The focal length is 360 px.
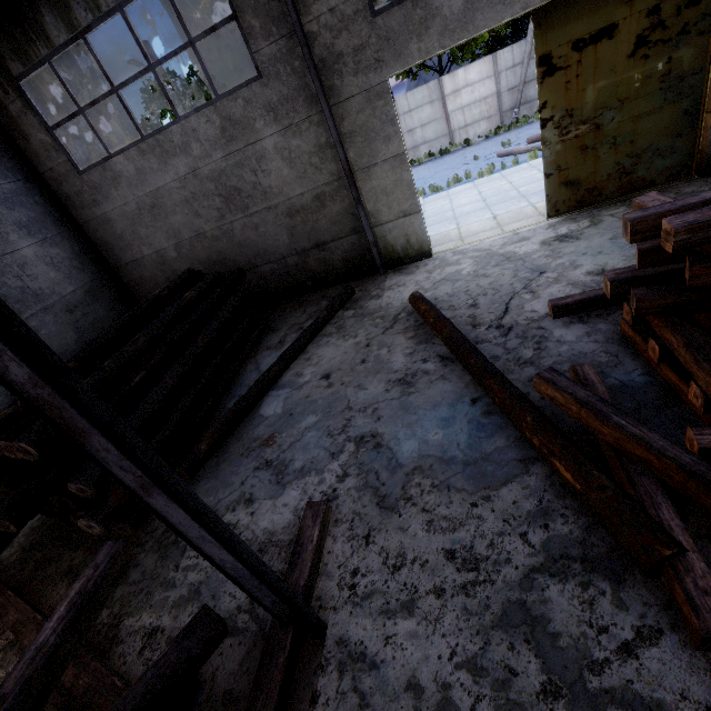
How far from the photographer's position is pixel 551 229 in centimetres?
795

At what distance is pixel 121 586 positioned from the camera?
4.34m

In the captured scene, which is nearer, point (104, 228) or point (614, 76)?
point (614, 76)

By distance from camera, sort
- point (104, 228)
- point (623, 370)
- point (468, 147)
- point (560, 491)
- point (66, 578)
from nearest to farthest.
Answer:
point (560, 491)
point (623, 370)
point (66, 578)
point (104, 228)
point (468, 147)

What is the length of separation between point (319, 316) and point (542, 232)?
5346 millimetres

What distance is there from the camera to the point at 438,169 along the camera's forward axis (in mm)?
18625

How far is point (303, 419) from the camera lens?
5676 mm

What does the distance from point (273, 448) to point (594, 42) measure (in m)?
9.21

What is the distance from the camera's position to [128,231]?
9.90 m

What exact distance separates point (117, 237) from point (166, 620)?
9978mm

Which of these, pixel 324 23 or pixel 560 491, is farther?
pixel 324 23

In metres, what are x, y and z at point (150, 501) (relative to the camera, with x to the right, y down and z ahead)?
(-1.20, 0.85, 2.07)

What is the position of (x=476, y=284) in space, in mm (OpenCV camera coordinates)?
(2429, -1422, 7164)

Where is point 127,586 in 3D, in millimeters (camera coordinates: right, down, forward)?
(-2769, 2796, 4312)

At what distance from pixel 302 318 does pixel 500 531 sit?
6.79m

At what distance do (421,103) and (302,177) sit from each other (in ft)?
56.6

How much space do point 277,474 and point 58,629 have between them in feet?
8.30

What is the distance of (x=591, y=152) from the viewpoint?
24.7 ft

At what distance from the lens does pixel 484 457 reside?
397cm

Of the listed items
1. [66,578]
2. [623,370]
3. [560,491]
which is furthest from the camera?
[66,578]

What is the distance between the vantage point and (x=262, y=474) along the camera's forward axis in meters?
5.00

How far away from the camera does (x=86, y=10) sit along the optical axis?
7.15 m

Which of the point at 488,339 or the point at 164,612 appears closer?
the point at 164,612
